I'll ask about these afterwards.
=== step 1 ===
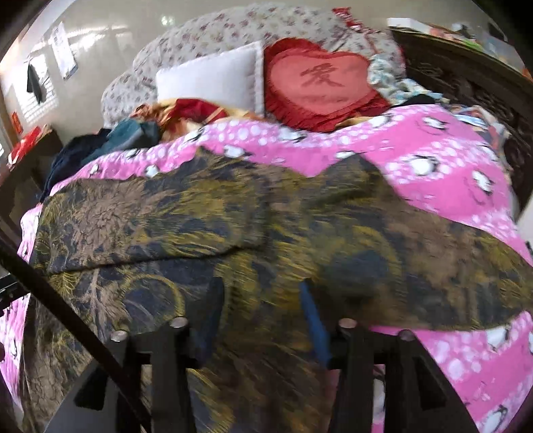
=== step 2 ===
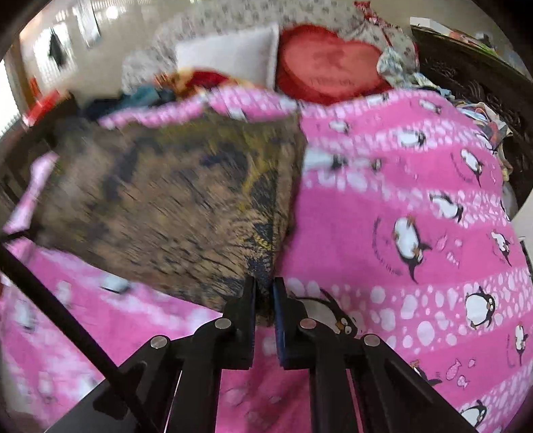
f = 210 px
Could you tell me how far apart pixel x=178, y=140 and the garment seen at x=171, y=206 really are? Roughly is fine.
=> about 73 millimetres
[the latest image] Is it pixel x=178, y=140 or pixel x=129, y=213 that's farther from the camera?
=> pixel x=178, y=140
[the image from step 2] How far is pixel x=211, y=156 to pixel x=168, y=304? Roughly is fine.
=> about 124 millimetres
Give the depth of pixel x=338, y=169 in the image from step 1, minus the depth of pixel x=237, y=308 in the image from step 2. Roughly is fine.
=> 97 millimetres
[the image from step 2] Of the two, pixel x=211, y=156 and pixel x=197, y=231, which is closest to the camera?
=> pixel x=197, y=231
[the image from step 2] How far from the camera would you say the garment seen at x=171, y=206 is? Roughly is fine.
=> about 150 millimetres
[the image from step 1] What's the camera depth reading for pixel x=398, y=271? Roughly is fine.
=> about 118 millimetres
